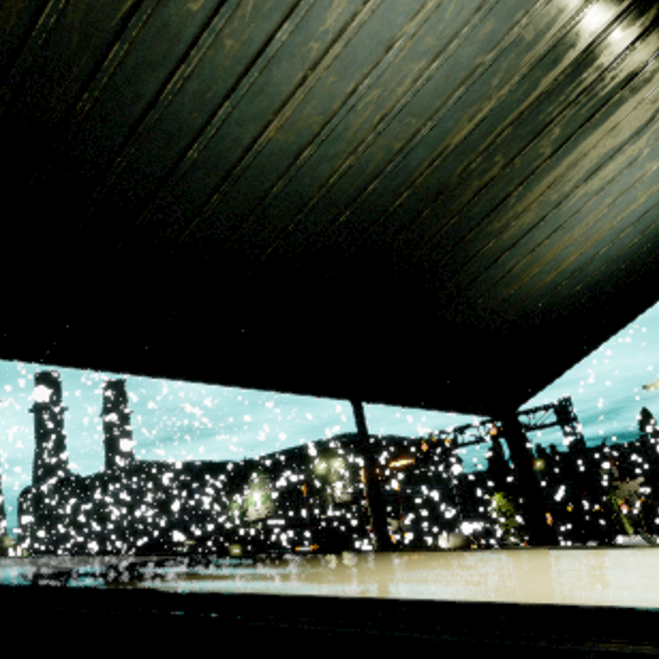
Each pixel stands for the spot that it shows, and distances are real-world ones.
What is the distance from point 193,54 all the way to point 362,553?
4060mm

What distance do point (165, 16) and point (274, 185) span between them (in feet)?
6.12

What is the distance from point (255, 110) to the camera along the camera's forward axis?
4.91 meters

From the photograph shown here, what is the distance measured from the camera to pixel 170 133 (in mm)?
4673

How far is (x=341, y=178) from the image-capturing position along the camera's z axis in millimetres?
5997

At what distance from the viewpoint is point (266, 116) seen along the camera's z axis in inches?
198

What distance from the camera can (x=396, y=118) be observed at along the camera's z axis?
5769 mm

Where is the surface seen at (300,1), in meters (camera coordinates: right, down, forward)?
(-0.22, -2.15, 4.41)

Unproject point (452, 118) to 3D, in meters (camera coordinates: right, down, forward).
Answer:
(1.01, -1.84, 6.13)

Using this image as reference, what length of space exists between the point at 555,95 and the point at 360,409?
10168 mm

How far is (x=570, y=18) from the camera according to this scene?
590cm

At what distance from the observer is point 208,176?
518 centimetres

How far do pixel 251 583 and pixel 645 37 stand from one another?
589 cm

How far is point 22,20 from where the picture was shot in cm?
355

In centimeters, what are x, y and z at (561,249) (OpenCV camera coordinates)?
(283, -103, 924)

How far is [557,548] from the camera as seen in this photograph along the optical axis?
16.3 feet
